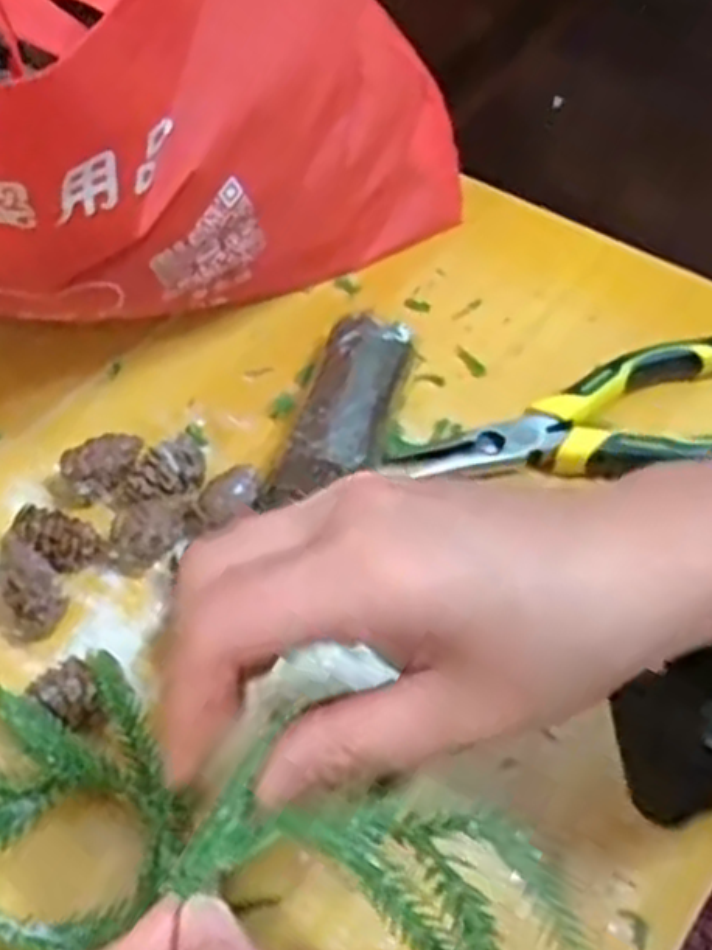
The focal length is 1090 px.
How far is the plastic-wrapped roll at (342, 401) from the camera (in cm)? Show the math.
Opposite edges: (364, 313), (280, 507)
True size ≈ 8.6 cm
Apparent size = √((364 - 280)² + (507 - 313)²) = 211 px
Depth = focal length · true size / apparent size = 1090 · 8.6 / 211 = 44.4 cm
